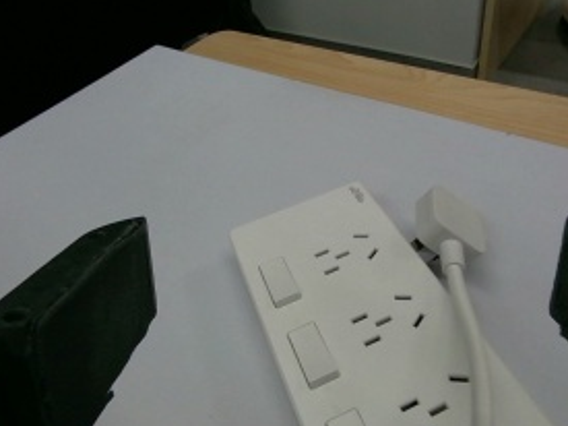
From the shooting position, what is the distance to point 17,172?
390mm

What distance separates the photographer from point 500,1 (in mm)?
1236

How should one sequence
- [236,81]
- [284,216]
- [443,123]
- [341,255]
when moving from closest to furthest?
[341,255] < [284,216] < [443,123] < [236,81]

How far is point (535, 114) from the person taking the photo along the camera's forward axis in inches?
13.84

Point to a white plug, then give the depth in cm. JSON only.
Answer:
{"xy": [447, 216], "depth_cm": 22.2}

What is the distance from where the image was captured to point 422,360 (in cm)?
18.5

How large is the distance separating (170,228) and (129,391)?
111 millimetres

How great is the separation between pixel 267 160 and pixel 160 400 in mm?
181

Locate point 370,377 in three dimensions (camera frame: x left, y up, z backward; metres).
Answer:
(-0.036, -0.068, -0.185)

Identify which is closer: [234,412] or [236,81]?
[234,412]

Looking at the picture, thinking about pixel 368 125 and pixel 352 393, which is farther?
pixel 368 125

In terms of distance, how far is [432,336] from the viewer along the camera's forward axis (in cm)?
19.2

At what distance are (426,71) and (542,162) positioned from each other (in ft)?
0.59

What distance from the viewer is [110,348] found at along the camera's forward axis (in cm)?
7.8

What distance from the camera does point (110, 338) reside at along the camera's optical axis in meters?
0.08

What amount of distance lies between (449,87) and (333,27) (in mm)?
1244

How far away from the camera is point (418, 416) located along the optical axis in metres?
0.17

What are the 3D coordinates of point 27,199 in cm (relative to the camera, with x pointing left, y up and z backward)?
(19.7, 1.1, -35.9)
